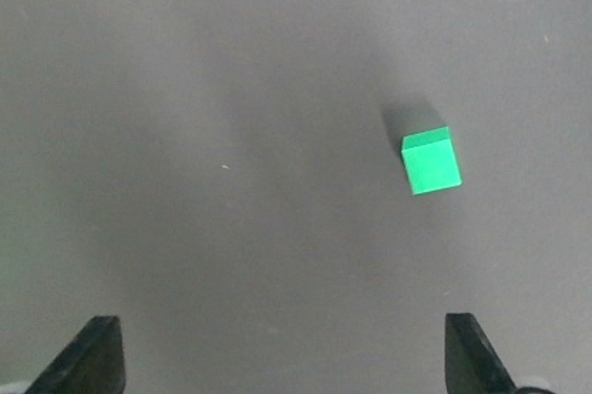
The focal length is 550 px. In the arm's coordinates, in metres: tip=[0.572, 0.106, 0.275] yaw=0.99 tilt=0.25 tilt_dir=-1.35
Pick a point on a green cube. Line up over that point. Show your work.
Green cube: at (427, 151)
Where the gripper would land: (369, 128)
Gap right in the image ≈ 0.044 m
Gap up in the image ≈ -0.008 m
Image right, in the arm's axes = (cos(yaw), sin(yaw)) = (cos(0.99), sin(0.99)) = (0.549, 0.836)
Image up, in the arm's axes = (-sin(yaw), cos(yaw)) = (-0.836, 0.549)
Move = gap right × image right + gap up × image up = 0.044 × (0.549, 0.836) + (-0.008) × (-0.836, 0.549) = (0.031, 0.032) m
Goal = tip + move = (0.572, 0.106) + (0.031, 0.032) = (0.603, 0.138) m
Distance to move = √(0.031² + 0.032²) = 0.045 m
Lined up before the move (within 0.02 m)? 0.045 ≥ 0.02, so no
